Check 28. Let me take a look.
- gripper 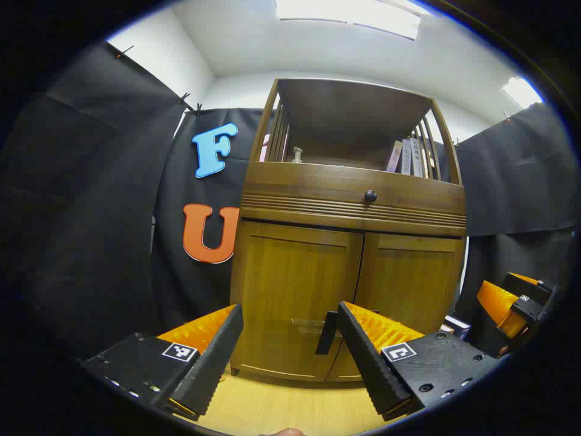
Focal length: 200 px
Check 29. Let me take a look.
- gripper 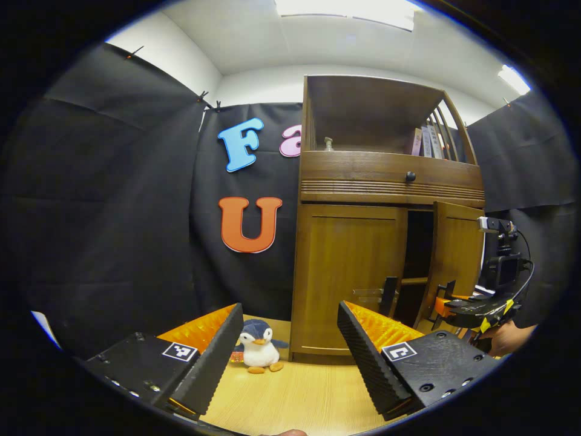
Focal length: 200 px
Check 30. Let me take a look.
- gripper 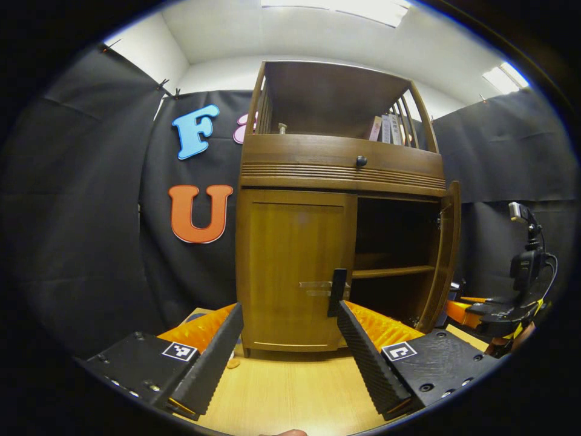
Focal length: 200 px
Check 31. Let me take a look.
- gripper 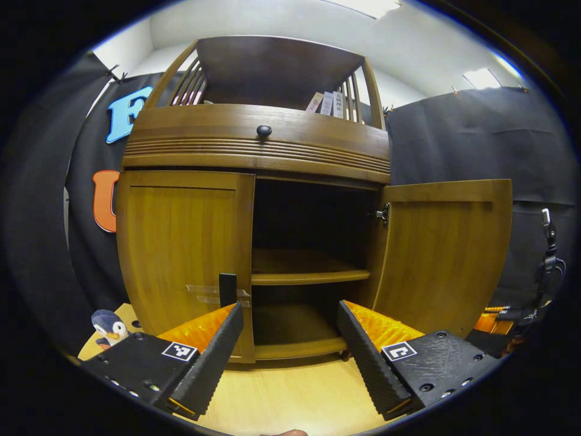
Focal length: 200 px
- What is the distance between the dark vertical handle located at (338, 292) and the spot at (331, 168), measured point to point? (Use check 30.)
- around 32.2 cm
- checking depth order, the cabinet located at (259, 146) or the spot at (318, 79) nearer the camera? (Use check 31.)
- the cabinet located at (259, 146)
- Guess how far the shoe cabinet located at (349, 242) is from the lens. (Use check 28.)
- around 37.7 cm
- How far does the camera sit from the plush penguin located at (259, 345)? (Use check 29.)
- around 40.7 cm
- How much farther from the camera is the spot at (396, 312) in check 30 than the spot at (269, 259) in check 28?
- 17.8 cm
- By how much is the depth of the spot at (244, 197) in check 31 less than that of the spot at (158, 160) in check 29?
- 31.9 cm
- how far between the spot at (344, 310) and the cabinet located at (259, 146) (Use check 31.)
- around 30.2 cm
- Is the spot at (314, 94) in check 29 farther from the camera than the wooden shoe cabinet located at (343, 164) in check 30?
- yes
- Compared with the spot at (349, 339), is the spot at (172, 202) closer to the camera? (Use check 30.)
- no
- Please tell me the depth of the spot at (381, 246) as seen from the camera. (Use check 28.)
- around 36.9 cm
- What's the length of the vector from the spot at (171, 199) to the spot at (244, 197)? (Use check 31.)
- around 12.9 cm
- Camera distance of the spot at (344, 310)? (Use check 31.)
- around 12.2 cm
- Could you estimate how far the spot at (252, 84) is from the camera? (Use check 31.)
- around 57.5 cm
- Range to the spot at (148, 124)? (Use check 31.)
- around 25.5 cm
